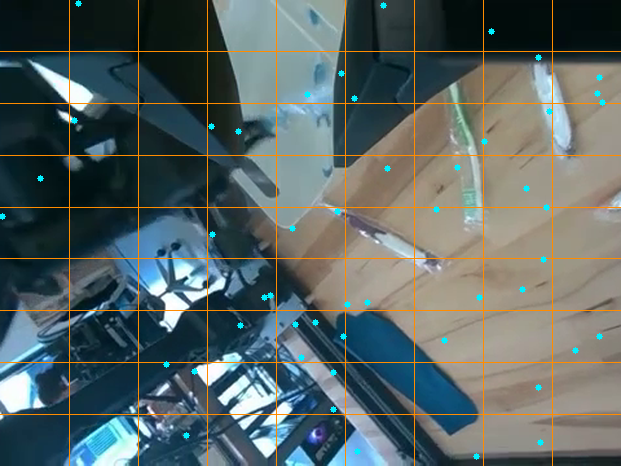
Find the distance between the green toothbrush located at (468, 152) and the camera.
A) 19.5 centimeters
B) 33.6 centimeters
B
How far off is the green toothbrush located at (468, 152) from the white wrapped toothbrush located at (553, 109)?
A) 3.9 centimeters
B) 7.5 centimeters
B
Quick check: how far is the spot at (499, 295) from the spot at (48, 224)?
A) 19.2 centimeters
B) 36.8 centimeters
B
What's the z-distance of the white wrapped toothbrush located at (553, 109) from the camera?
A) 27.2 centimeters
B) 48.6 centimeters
A
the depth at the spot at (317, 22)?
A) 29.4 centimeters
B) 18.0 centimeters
A
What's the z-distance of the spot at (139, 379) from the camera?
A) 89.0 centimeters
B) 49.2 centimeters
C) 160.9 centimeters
B
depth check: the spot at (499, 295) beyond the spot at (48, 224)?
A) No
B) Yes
B
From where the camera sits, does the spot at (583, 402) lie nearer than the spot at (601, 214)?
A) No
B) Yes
A
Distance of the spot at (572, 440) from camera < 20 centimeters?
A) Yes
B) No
B
